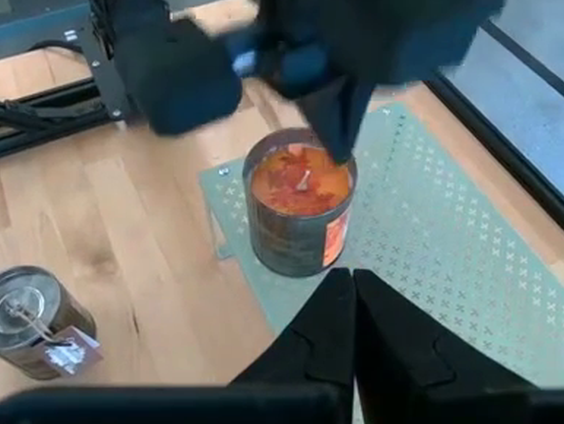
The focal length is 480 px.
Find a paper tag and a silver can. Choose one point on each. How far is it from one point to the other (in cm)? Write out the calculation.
Paper tag: at (70, 357), depth: about 40.1 cm
Silver can: at (25, 290), depth: about 40.1 cm
Gap in the image plane: about 6.9 cm
Depth gap = 40.1 - 40.1 = 0.0 cm
Straight-line distance = sqrt(gap in the image plane^2 + depth gap^2) = sqrt(6.9^2 + 0.0^2) = 6.9 cm
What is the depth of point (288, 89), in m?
0.223
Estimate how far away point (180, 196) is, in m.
0.569
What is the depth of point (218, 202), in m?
0.407
